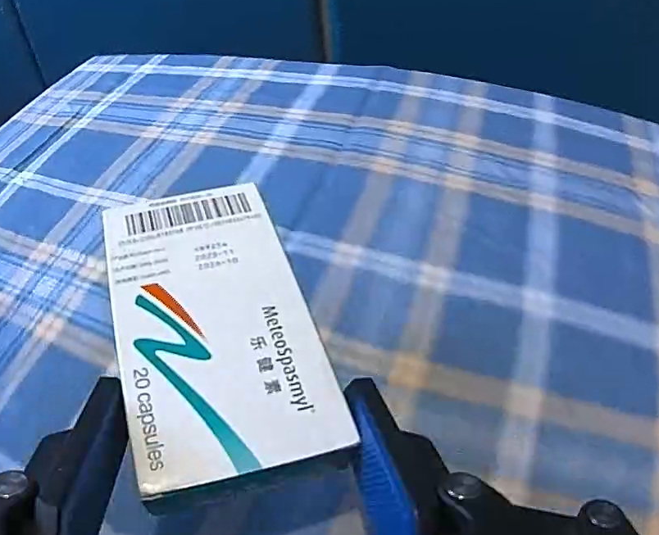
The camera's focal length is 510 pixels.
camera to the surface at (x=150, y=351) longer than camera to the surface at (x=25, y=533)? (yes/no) Yes.
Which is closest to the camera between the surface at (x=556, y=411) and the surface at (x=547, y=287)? The surface at (x=556, y=411).
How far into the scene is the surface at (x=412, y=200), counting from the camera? Approximately 0.250 m.
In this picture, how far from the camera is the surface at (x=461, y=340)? Approximately 0.195 m.
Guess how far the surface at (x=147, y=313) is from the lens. Approximately 0.119 m.
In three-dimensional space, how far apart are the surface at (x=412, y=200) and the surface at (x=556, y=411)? Approximately 0.125 m.
